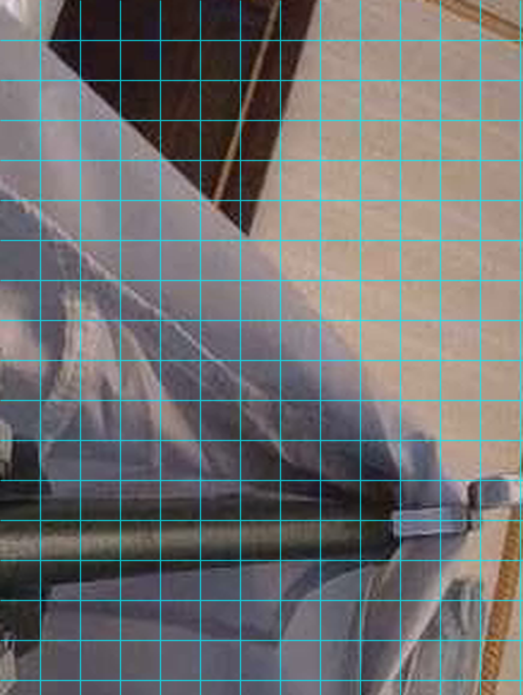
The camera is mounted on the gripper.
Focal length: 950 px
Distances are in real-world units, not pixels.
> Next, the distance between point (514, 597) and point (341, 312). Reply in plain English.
In the real scene, point (514, 597) and point (341, 312) are separated by 74 cm, point to point.
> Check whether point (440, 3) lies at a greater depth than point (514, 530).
yes
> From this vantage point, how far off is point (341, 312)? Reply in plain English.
The camera is separated from point (341, 312) by 216 cm.
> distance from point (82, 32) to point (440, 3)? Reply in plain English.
The distance from point (82, 32) to point (440, 3) is 93 cm.
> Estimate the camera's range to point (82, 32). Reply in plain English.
The scene depth at point (82, 32) is 213 cm.
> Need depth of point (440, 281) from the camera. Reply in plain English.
From the viewpoint of this photo, point (440, 281) is 226 cm away.
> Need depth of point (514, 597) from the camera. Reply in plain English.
The z-distance from the camera to point (514, 597) is 206 cm.
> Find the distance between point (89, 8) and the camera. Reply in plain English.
Point (89, 8) lies at roughly 215 cm from the camera.
